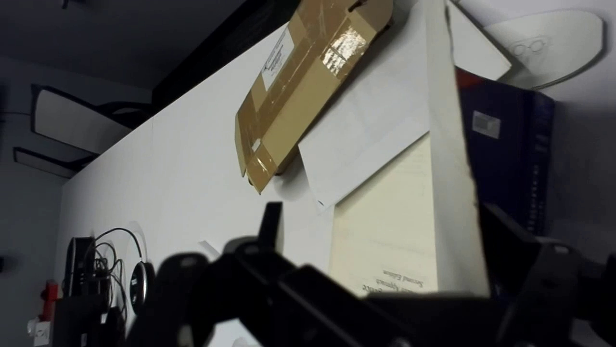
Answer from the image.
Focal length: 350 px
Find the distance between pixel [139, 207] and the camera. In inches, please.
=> The distance from the camera to pixel [139, 207] is 42.6in.
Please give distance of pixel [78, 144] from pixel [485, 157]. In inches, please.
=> The distance from pixel [78, 144] to pixel [485, 157] is 73.6in.
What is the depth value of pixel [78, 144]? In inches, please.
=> Along the camera's viewing axis, pixel [78, 144] is 65.2in out.
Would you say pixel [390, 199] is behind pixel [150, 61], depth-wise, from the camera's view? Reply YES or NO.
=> NO
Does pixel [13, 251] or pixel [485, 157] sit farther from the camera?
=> From the camera's viewpoint, the farther of pixel [13, 251] and pixel [485, 157] is pixel [13, 251].
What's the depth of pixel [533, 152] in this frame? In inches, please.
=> The camera depth at pixel [533, 152] is 9.5in.
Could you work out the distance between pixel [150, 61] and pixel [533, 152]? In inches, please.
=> The direct distance between pixel [150, 61] and pixel [533, 152] works out to 126.5in.
